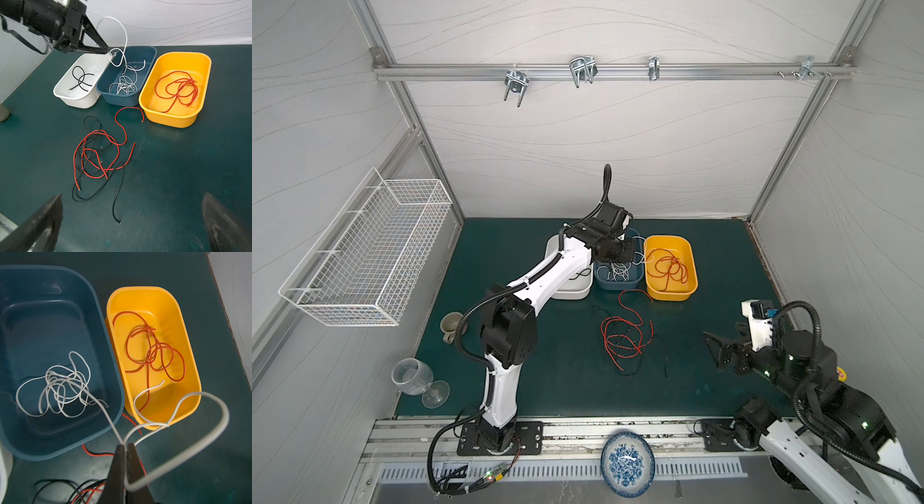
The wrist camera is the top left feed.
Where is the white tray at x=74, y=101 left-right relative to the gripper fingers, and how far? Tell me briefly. About 18.8 cm to the left, I think.
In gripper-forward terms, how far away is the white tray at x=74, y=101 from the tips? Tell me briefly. Close to 39.2 cm.
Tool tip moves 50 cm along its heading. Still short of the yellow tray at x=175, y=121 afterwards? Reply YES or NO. NO.
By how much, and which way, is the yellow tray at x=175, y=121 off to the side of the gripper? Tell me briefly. Something like 11.1 cm to the right.
